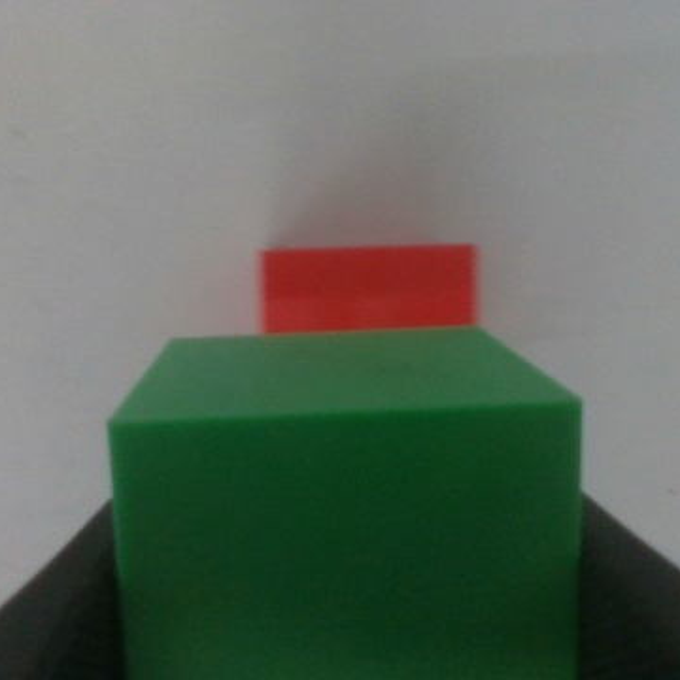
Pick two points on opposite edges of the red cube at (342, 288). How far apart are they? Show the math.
True size ~ 6.2 cm
Edge pixels: (258, 291), (476, 285)
Apparent size = sqrt((476 - 258)**2 + (291 - 285)**2) = 218 px
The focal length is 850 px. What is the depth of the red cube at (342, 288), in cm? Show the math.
Depth = focal length * true size / apparent size = 850 * 6.2 / 218 = 24.2 cm
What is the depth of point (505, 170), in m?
0.24
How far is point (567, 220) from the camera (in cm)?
24.7
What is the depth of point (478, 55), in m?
0.24
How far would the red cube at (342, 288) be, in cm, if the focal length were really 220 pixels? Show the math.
Depth = focal length * true size / apparent size = 220 * 6.2 / 218 = 6.3 cm
